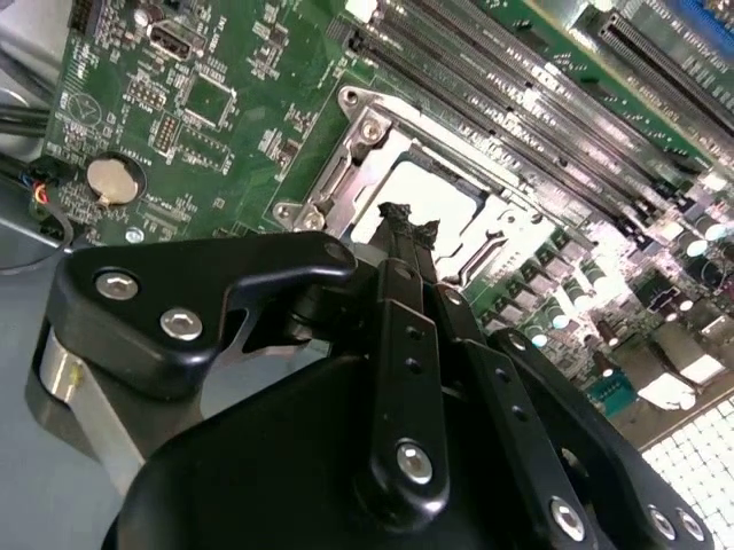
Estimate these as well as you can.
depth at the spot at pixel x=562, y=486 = 2.7in
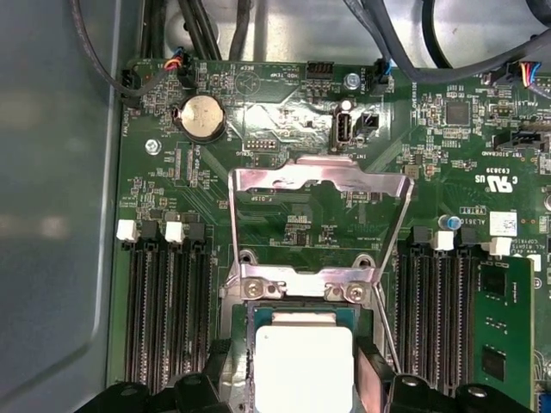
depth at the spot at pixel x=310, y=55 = 7.1in
